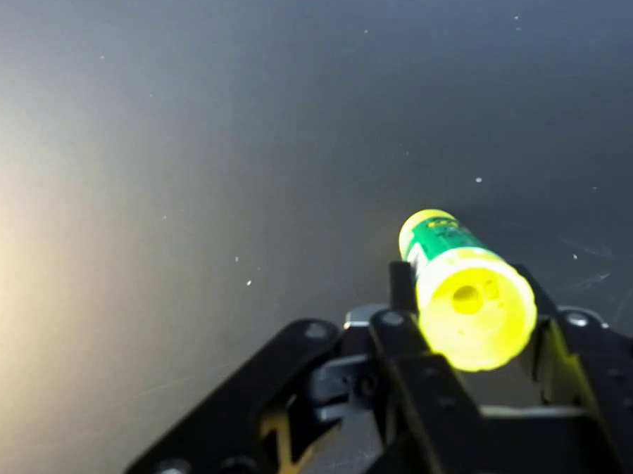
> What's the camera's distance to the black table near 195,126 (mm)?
248 millimetres
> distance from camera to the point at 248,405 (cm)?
10 centimetres
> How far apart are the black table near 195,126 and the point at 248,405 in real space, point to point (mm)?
178 millimetres
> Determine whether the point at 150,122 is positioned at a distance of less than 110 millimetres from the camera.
No
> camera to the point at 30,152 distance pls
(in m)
0.26 metres
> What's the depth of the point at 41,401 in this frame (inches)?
11 inches
